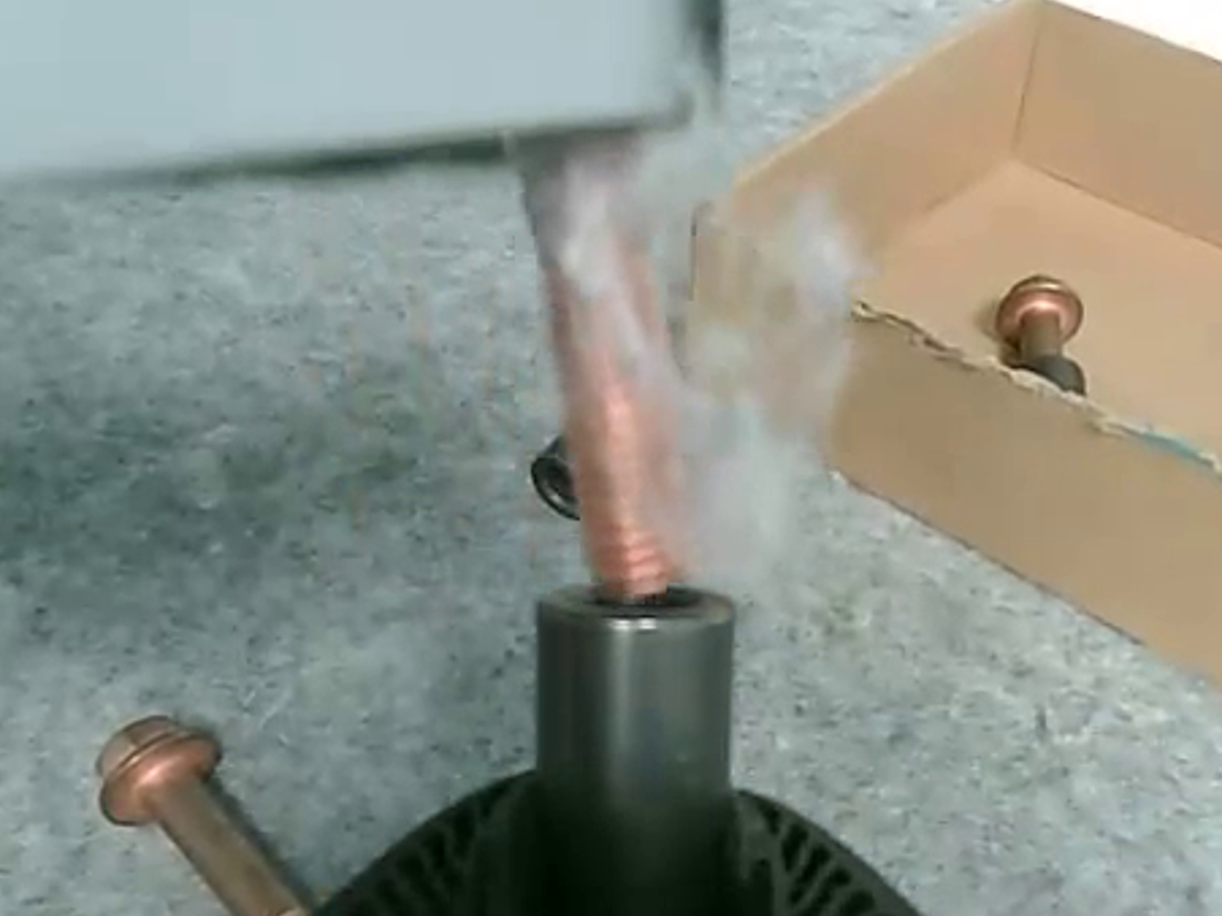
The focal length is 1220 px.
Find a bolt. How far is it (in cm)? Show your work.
Position in the image: (1036, 318)
Opposite edges: (1001, 336), (1074, 334)
Apparent span = √((1074 − 1001)² + (336 − 334)²) = 73 px
Physical span ≈ 1.7 cm
Depth = focal length × physical span / apparent span = 1220 × 1.7 / 73 = 28.4 cm
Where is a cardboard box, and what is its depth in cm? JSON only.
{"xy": [1060, 142], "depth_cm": 35.8}
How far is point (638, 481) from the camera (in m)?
0.108
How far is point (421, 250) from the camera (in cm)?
32.7
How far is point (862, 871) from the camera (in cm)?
11.1
